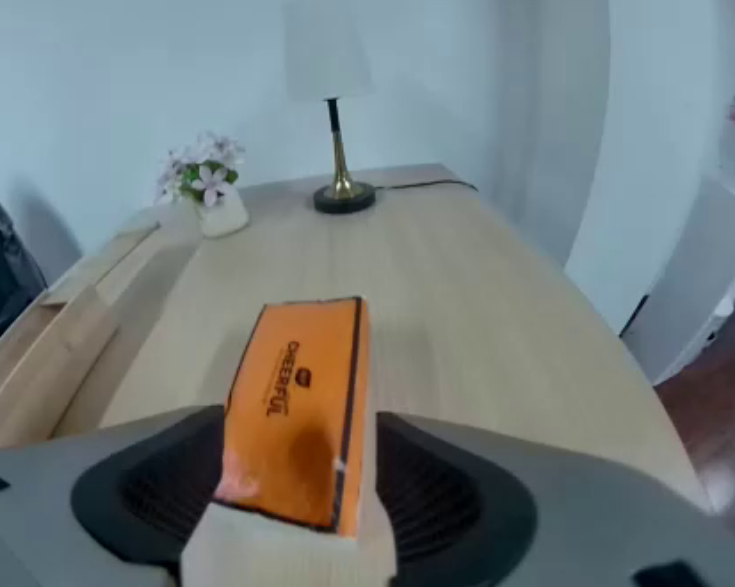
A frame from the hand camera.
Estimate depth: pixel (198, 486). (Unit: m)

I'd say 0.065 m.

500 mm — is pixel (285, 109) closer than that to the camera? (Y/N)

N

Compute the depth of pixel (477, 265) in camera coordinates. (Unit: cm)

The camera is 34.5 cm from pixel (477, 265).

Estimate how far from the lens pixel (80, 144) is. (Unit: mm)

That's 485 mm.

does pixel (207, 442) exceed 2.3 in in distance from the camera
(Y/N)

Y

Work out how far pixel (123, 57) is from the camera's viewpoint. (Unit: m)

Somewhere near 0.386 m.

